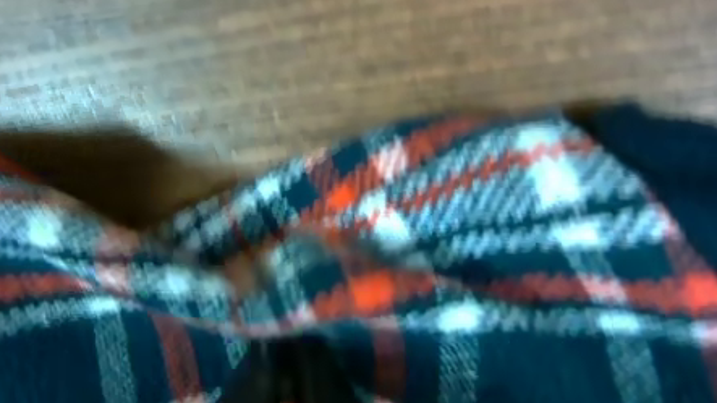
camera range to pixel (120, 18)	10.2cm
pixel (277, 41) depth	9.9cm
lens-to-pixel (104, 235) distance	8.5cm
